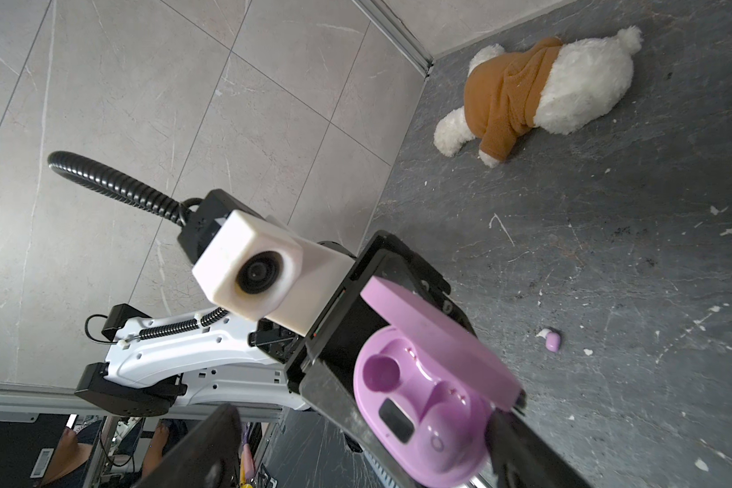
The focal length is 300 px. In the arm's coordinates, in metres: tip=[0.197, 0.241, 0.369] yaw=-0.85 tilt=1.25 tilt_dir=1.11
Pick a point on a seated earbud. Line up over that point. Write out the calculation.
Seated earbud: at (439, 437)
Going straight down, the gripper lands at: (411, 424)
Gap right in the picture ≈ 0.010 m
Gap up in the picture ≈ -0.005 m
Picture right, in the arm's axes = (cos(yaw), sin(yaw)) = (cos(-0.85), sin(-0.85)) = (0.660, -0.751)
Picture up, in the arm's axes = (-sin(yaw), cos(yaw)) = (0.751, 0.660)
Move = gap right · picture right + gap up · picture up = 0.010 · (0.660, -0.751) + (-0.005) · (0.751, 0.660) = (0.003, -0.011) m
Goal = tip + move = (0.197, 0.241) + (0.003, -0.011) = (0.200, 0.230) m
Length of the move = √(0.003² + (-0.011)²) = 0.011 m
Lined up before moving (within 0.02 m)? 0.011 < 0.02, so yes
